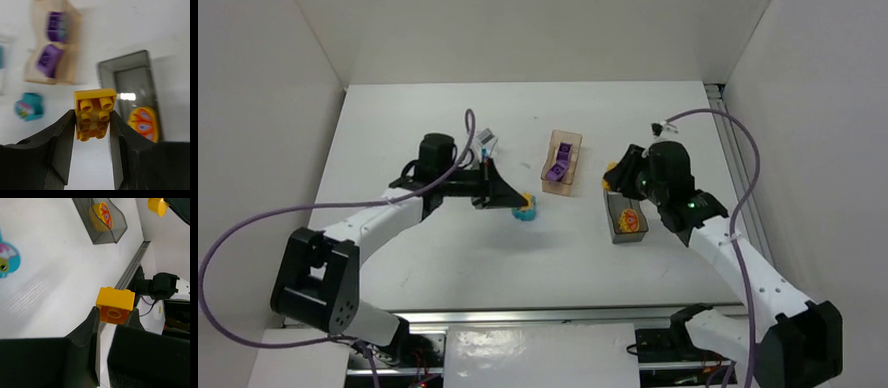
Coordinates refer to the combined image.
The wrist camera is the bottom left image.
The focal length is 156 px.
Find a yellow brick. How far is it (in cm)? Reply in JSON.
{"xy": [114, 299], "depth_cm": 13.3}
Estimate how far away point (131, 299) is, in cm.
13.3
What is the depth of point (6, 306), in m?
0.22
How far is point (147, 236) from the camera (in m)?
0.74
